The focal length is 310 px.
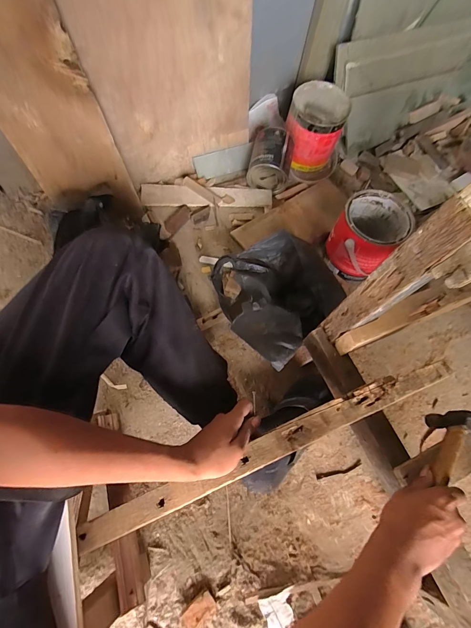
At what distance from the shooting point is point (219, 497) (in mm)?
626

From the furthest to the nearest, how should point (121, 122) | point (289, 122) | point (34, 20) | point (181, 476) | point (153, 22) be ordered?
point (289, 122), point (121, 122), point (153, 22), point (34, 20), point (181, 476)

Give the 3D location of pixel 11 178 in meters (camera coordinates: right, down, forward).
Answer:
(-0.583, -0.353, 0.817)

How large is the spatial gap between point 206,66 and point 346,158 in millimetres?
461

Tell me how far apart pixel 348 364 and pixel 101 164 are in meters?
0.653

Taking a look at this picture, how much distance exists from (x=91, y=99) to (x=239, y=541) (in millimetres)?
894

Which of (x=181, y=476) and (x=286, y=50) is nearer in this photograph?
(x=181, y=476)

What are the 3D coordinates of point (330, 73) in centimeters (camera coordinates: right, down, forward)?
(26.6, -67.2, 87.8)

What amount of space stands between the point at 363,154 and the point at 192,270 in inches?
24.88

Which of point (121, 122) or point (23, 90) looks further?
point (121, 122)

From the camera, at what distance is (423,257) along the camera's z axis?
0.304 metres

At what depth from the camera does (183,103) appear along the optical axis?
741mm

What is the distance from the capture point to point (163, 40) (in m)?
0.617

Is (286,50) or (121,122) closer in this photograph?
(121,122)

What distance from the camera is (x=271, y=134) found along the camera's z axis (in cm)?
81.7

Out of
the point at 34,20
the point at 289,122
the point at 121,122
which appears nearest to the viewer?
the point at 34,20

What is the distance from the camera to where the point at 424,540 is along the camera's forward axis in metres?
0.339

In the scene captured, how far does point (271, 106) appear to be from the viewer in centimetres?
93.0

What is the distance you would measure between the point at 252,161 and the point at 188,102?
203mm

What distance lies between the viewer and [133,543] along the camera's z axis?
509 millimetres

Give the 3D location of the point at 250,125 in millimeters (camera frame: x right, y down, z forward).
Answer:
(47, -572, 950)

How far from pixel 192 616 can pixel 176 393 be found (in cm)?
40.1

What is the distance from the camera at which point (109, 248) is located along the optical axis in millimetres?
424
